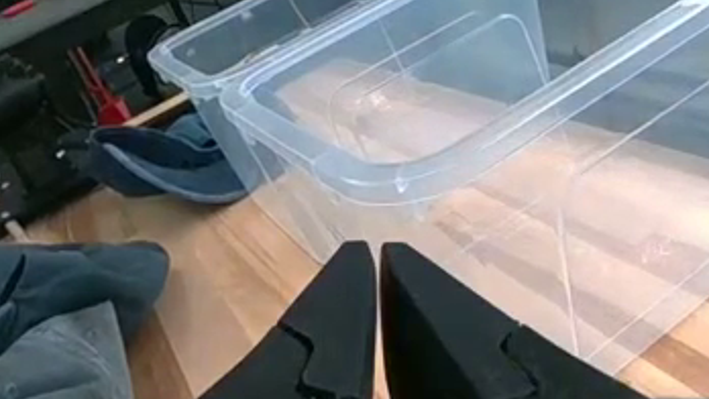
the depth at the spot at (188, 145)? around 25.1 inches
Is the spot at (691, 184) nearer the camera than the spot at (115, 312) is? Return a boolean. true
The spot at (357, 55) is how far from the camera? around 14.7 inches
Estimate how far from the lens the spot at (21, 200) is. around 27.4 inches
